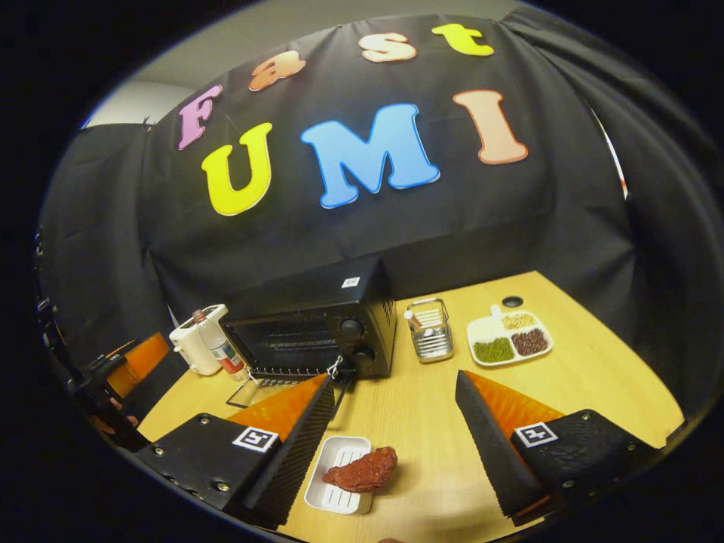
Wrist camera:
(1) At what distance from the camera does the spot at pixel <406, 454> appear? (Unit: centimeters)
Solution: 22.6
(2) At what distance from the camera does the spot at pixel <278, 200> appear? (Unit: centimeters)
Solution: 70.7
(3) At what distance from the camera does the spot at pixel <486, 206> appear? (Unit: centimeters)
Solution: 58.7
(4) At what distance from the camera does the spot at pixel <492, 118> appear? (Unit: centimeters)
Solution: 49.5
(5) At what distance from the camera does the spot at pixel <259, 369> appear? (Unit: centimeters)
Solution: 46.5
(6) At what distance from the camera does the spot at pixel <307, 228> appear? (Unit: centimeters)
Solution: 71.9
(7) What is the Euclidean distance between the spot at pixel <278, 200> and the spot at pixel <492, 118>? (Unit: centimeters)
Solution: 71.9
